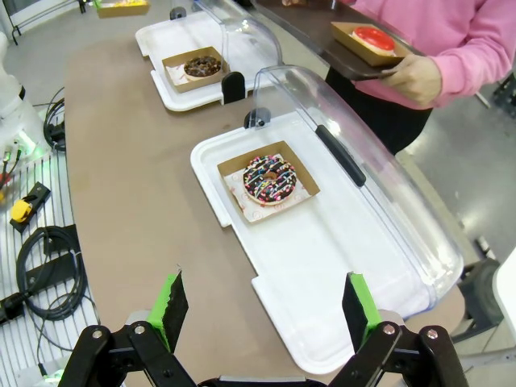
### In a horizontally flipped, selfie-style version of this photo, is the cardboard box @ (341,30) on the left or right?
left

### Scanning the photo from its right edge to its left, does the centre come before or after the cardboard box @ (341,30)?
after

